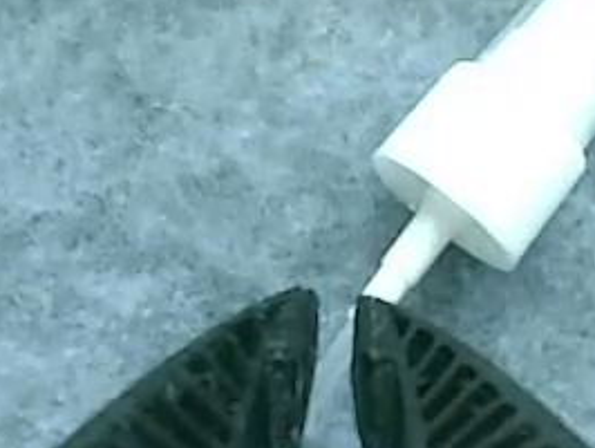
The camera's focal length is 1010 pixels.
point [370, 357] distance from viewpoint: 11 cm.
point [10, 413] observed depth: 14 cm.
farther target (point [287, 231], point [271, 413]): Point [287, 231].
point [294, 328] camera distance: 12 cm.
point [468, 115] depth estimate: 12 cm.
point [182, 334] depth (from camera): 14 cm.
point [10, 413] → point [468, 115] length: 7 cm.
